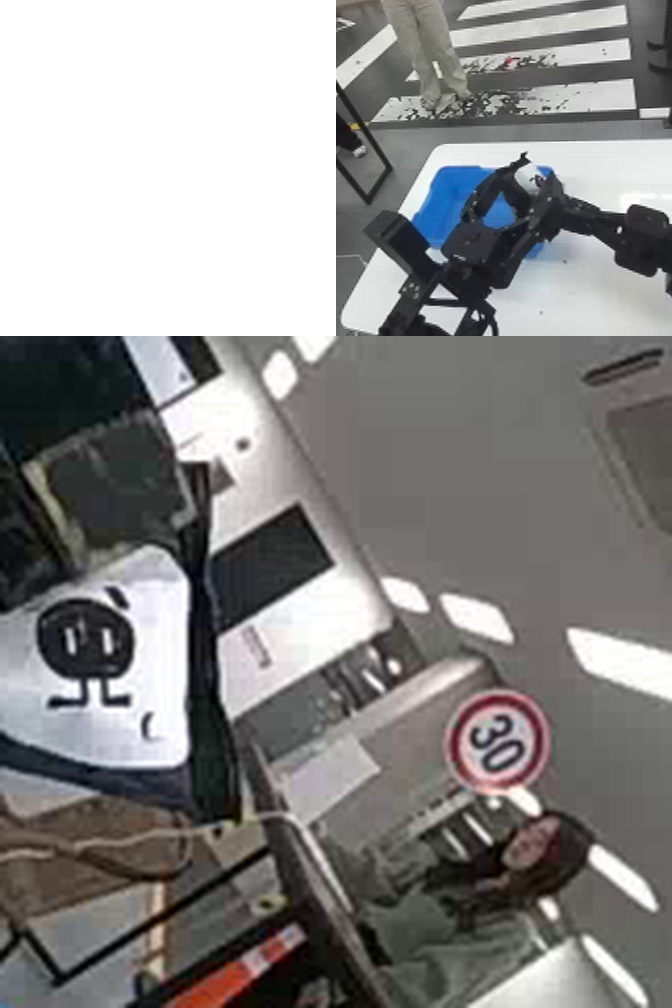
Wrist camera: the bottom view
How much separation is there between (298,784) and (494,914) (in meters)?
0.65

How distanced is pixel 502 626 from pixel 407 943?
3.38 meters

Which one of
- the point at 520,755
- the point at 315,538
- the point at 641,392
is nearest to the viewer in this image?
the point at 641,392

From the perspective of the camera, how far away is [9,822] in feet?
5.79

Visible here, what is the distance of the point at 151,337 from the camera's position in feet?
21.40

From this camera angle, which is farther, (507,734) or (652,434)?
(507,734)

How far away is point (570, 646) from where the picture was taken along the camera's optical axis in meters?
4.82

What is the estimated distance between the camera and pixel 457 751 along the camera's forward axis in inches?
156.72

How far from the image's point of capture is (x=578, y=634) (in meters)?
4.64

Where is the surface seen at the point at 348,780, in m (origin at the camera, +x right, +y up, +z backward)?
(0.028, -0.273, -2.303)

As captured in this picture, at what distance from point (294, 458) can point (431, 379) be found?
2512mm

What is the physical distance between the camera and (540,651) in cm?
520.5

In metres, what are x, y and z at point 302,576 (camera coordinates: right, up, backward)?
(-0.270, 0.749, -7.048)

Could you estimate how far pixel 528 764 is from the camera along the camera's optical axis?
3.95 meters

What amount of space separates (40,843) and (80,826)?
120mm

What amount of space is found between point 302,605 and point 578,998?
385.0 cm

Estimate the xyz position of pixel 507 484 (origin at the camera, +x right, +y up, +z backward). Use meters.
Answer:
(0.818, 0.909, -4.407)

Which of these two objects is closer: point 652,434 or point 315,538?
point 652,434

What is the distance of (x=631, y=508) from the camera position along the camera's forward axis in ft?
11.71

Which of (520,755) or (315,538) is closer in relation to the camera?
(520,755)

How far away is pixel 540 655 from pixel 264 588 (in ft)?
8.25

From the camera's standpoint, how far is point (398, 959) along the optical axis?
7.907 ft

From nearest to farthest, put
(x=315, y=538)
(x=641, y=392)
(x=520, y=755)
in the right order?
(x=641, y=392)
(x=520, y=755)
(x=315, y=538)
